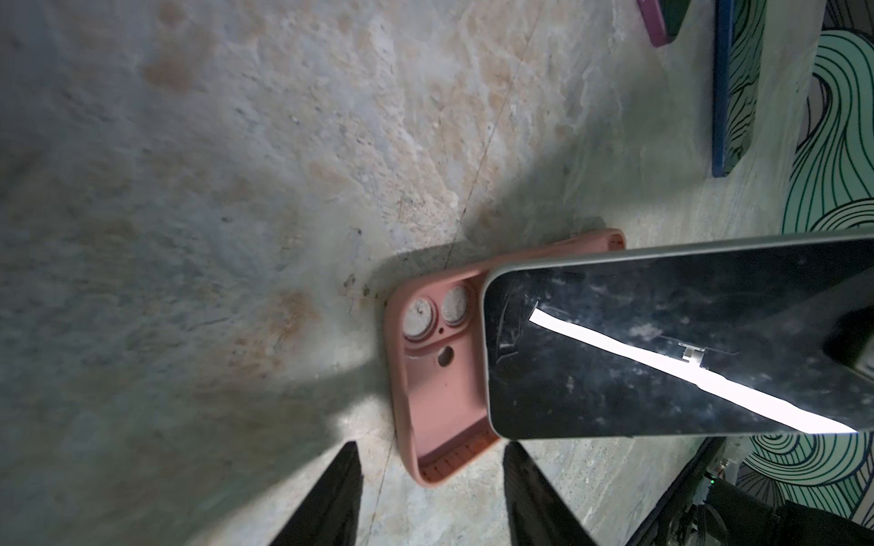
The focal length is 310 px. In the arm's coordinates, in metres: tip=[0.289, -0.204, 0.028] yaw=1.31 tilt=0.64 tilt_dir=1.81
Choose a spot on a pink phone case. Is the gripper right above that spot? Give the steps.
Pink phone case: at (438, 381)
Where the gripper would land: (401, 428)
Gap right in the picture ~ 0.020 m
Gap up in the picture ~ 0.008 m
Picture right, in the arm's axes = (cos(yaw), sin(yaw)) = (cos(1.31), sin(1.31)) = (0.258, 0.966)
Picture up, in the arm's axes = (-sin(yaw), cos(yaw)) = (-0.966, 0.258)
Move = gap right * picture right + gap up * picture up = 0.020 * (0.258, 0.966) + 0.008 * (-0.966, 0.258) = (-0.003, 0.021) m
Goal = tip + move = (0.289, -0.204) + (-0.003, 0.021) = (0.286, -0.183) m
Distance to move = sqrt((-0.003)**2 + 0.021**2) = 0.021 m
Lined up (within 0.02 m)? 0.021 >= 0.02, so no
